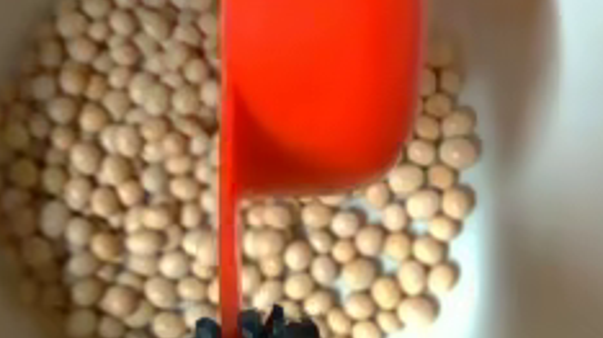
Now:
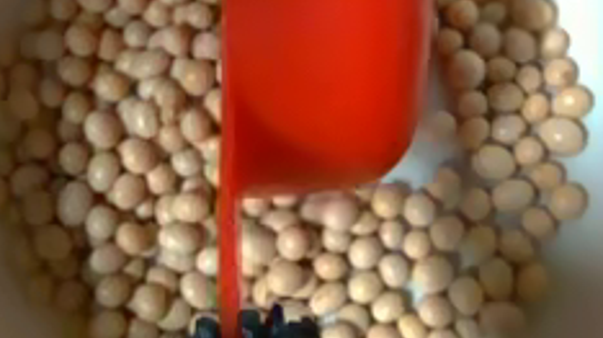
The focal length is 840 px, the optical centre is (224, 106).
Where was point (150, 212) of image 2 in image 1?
[121, 223]
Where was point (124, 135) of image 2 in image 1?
[105, 156]
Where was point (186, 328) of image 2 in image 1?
[150, 326]
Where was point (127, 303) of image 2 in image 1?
[99, 302]
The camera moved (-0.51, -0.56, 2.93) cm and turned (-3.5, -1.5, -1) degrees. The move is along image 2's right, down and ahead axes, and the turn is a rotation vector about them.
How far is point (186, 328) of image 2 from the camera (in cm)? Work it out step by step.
Match in image 1: (150, 326)
Lens distortion: small
Without the rotation = (150, 326) rotated by (3.5, 1.5, 1) degrees = (170, 270)
Disparity in y = 270 - 328 = -58 px
Pixels from centre = 270 - 106 = 164 px
Depth = (focal length × move down - pixels from centre × move ahead) / disparity = (840 × (-0.56) - 164 × 2.93) / (-58) = (-470.4 - 480.52) / (-58) = -950.92 / (-58) = 16.4 cm
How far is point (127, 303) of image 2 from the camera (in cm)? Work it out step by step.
Match in image 1: (99, 302)
Lens distortion: small
Without the rotation = (99, 302) rotated by (3.5, 1.5, 1) degrees = (120, 246)
Disparity in y = 246 - 303 = -57 px
Pixels from centre = 246 - 106 = 140 px
Depth = (focal length × move down - pixels from centre × move ahead) / disparity = (840 × (-0.56) - 140 × 2.93) / (-57) = (-470.4 - 410.2) / (-57) = -880.6 / (-57) = 15.4 cm
